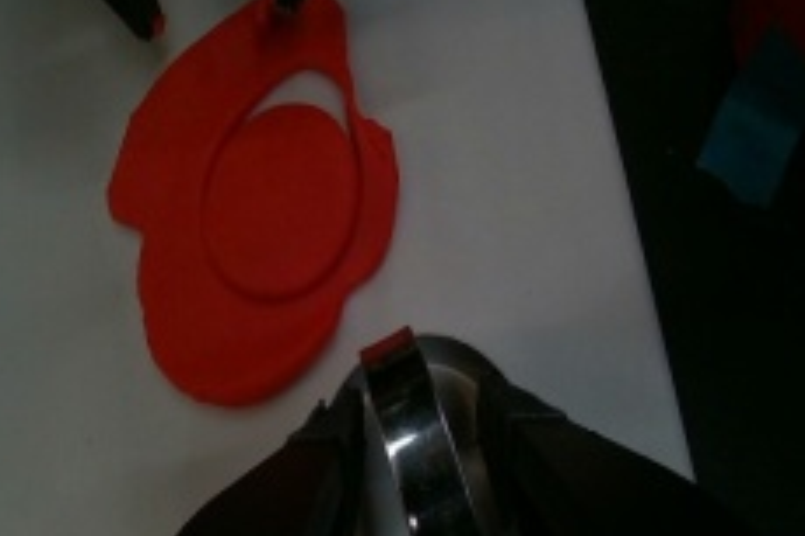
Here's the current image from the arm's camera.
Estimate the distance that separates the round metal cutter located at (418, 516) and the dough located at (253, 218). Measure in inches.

roughly 3.6in

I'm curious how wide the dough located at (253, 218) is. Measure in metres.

The dough located at (253, 218): about 0.082m.

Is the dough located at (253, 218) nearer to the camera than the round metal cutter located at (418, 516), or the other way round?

It looks like the round metal cutter is nearer.

